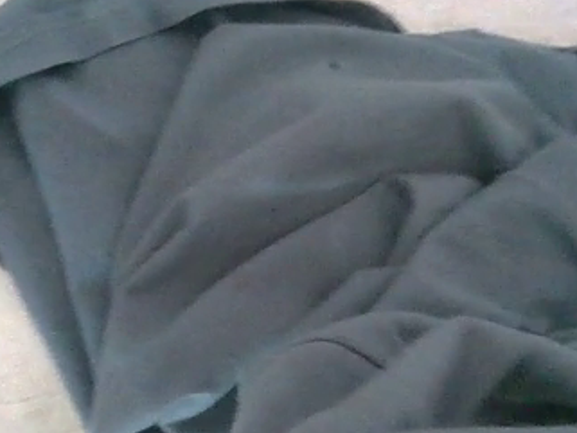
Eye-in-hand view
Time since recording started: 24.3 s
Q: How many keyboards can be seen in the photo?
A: None at all
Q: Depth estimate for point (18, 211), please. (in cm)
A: 26.4cm
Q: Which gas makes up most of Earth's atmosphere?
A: Nitrogen
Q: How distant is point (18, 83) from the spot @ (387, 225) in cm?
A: 15.1cm
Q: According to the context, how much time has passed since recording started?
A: 24.3 seconds have passed since recording started.
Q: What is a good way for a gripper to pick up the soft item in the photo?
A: Pinch a raised fold, then lift slowly
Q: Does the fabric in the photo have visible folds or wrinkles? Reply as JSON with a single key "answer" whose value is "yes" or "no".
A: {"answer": "yes"}
